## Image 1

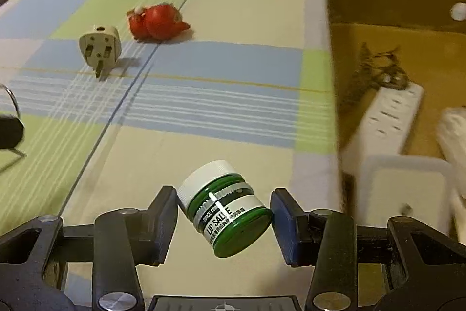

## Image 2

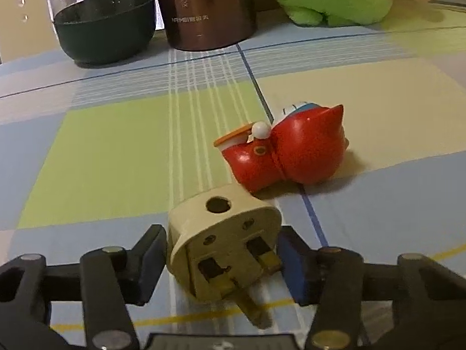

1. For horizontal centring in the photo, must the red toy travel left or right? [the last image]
left
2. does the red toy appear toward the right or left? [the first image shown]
left
